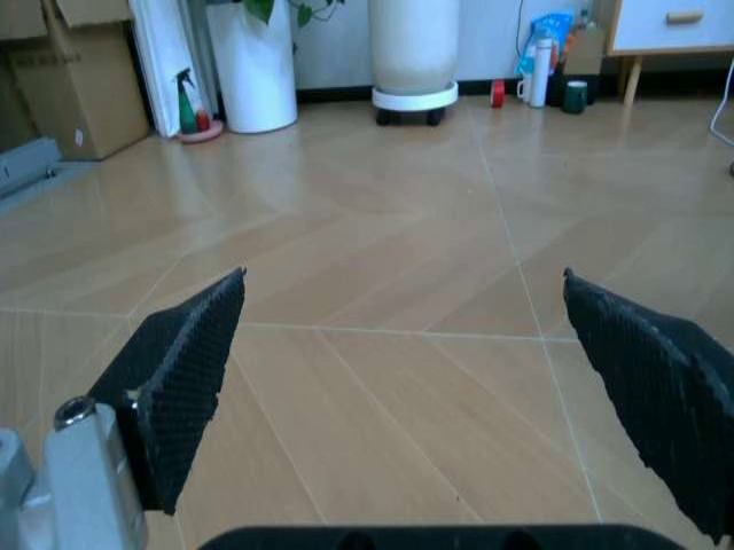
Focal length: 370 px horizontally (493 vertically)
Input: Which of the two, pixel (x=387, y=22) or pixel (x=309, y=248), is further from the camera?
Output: pixel (x=387, y=22)
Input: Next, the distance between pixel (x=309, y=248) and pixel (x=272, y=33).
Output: 1.06 metres
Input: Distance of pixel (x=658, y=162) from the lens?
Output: 1.12 metres
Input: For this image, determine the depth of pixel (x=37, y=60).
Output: 1.43 metres
